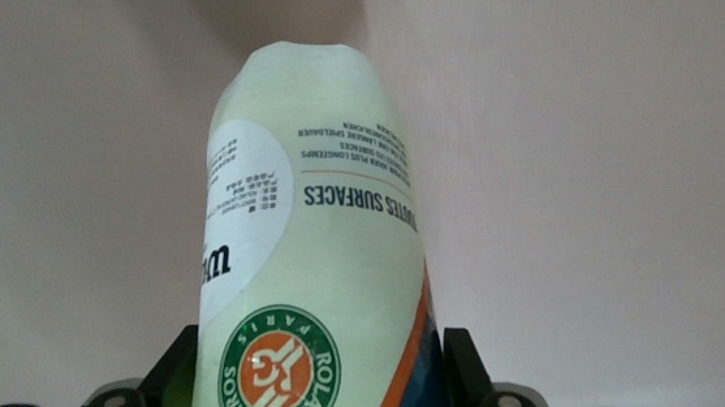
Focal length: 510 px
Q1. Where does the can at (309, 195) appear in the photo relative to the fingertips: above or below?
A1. The can at (309, 195) appears above the fingertips in the photo.

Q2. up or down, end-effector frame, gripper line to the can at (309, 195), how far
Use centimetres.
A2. From the hand camera's perspective, the can at (309, 195) is offset from the gripper centerline by 6.0 centimetres up.

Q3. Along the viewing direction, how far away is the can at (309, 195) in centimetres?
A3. From the viewpoint of this photo, the can at (309, 195) is 12.7 centimetres away.

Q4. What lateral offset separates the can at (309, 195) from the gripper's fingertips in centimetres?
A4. The left-right offset of the can at (309, 195) with respect to the end effector is 0.2 centimetres left.

